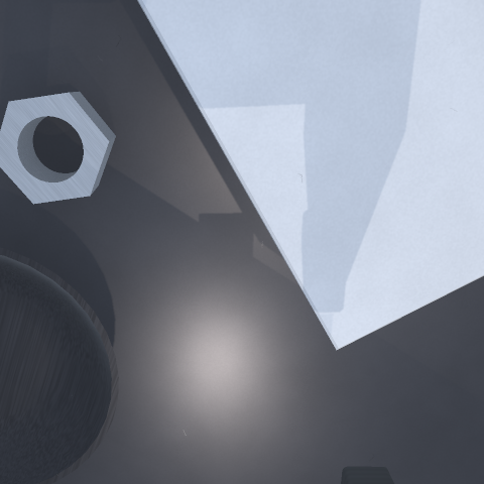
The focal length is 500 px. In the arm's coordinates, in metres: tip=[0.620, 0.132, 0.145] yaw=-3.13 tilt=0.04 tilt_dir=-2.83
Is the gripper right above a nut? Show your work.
Nut: at (26, 160)
Spot straight below the gripper: (169, 287)
Error right in the image ≈ -0.054 m
Error up in the image ≈ 0.060 m
Image right, in the arm's axes = (cos(yaw), sin(yaw)) = (cos(-3.13), sin(-3.13)) = (-1.000, -0.012)
Image up, in the arm's axes = (-sin(yaw), cos(yaw)) = (0.012, -1.000)
Move = error right · image right + error up · image up = -0.054 · (-1.000, -0.012) + 0.060 · (0.012, -1.000) = (0.055, -0.059) m
New position = tip + move = (0.620, 0.132) + (0.055, -0.059) = (0.675, 0.073) m
Length of the move = √(0.055² + (-0.059)²) = 0.081 m
Lined up (within 0.02 m)? 0.081 ≥ 0.02, so no
